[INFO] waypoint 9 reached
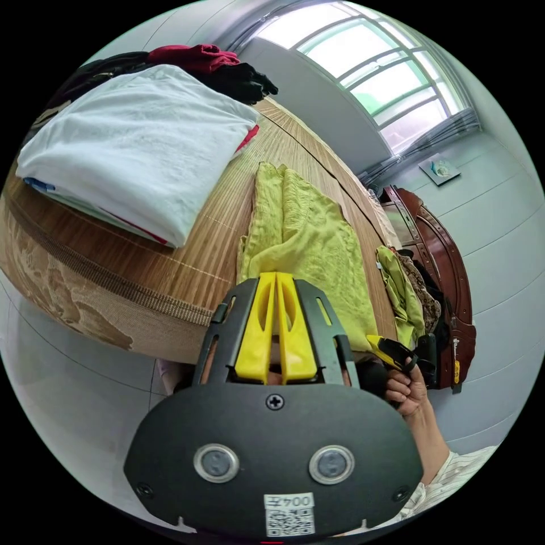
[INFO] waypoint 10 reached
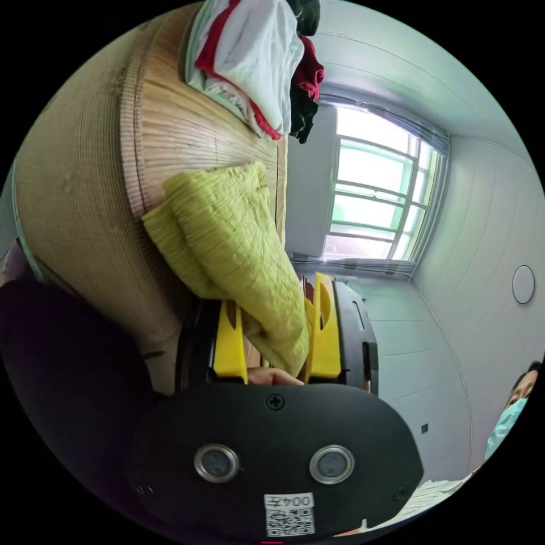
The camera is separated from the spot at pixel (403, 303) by 253 cm.
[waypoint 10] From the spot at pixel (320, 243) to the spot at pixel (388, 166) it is 191 cm.
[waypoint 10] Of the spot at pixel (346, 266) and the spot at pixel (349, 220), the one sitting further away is the spot at pixel (346, 266).
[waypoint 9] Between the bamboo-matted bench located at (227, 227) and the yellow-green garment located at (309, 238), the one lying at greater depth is the yellow-green garment.
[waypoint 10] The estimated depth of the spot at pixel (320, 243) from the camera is 296 cm.
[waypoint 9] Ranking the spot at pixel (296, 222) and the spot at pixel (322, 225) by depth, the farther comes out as the spot at pixel (322, 225).
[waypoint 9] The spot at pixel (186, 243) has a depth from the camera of 16 cm.
